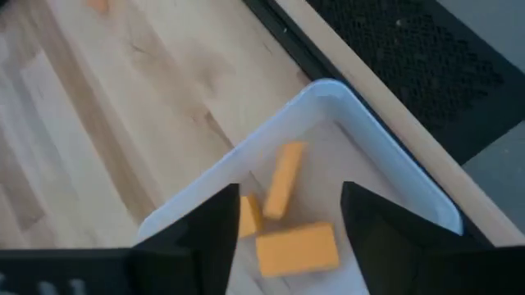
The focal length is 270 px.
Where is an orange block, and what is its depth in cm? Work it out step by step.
Position in the image: (298, 250)
Edges: (258, 259), (335, 243)
Size in pixels = sqrt((335 - 258)^2 + (259 - 243)^2) = 79 px
Real size ≈ 5.9 cm
Distance from the camera = focal length * real size / size in pixels = 270 * 5.9 / 79 = 20.2 cm
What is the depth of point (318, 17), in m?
0.251
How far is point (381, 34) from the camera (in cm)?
51.3
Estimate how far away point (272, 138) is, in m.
0.210
